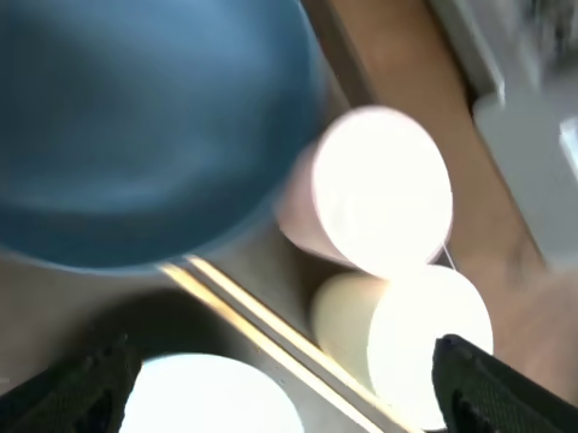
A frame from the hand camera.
The spot at (338, 57) vs the spot at (207, 320), which is nearer the lens?
The spot at (207, 320)
Do you think the spot at (384, 54) or the spot at (293, 256) is closer to the camera?
The spot at (293, 256)
What is the depth value of the spot at (470, 177)?
329 millimeters
What's the camera's distance to the spot at (235, 96)?
248 millimeters
